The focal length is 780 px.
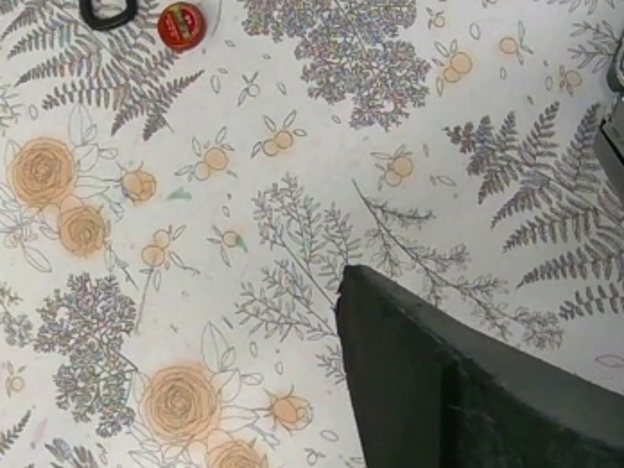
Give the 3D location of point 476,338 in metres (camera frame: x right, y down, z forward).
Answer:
(0.021, 0.013, 0.108)

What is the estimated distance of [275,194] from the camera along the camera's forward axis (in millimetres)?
406

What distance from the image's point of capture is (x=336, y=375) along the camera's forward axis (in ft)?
1.30

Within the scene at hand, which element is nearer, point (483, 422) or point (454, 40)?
point (483, 422)

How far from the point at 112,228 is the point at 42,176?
0.169 ft

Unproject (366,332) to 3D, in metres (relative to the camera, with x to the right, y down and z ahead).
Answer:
(0.008, 0.016, 0.134)

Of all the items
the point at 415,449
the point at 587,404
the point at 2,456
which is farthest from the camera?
the point at 2,456

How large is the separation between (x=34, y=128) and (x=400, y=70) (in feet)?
0.66

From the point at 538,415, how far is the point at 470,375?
0.045 ft

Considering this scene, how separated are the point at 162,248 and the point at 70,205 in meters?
0.06

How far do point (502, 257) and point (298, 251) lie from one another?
0.318 feet

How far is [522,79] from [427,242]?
9.3 cm

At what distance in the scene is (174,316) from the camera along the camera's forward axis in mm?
402

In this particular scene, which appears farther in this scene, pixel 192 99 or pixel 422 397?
pixel 192 99

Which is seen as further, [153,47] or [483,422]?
[153,47]

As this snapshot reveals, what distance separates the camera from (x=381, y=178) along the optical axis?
0.40 m

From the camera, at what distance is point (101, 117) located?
1.364 ft

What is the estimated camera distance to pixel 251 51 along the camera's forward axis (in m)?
0.41

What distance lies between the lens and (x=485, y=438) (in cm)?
8.9

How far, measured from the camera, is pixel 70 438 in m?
0.40

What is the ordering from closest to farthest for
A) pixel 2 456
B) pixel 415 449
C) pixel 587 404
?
pixel 587 404 → pixel 415 449 → pixel 2 456

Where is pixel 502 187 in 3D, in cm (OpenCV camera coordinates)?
(8.9, -2.3, 40.0)

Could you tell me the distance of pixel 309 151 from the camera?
0.41 meters
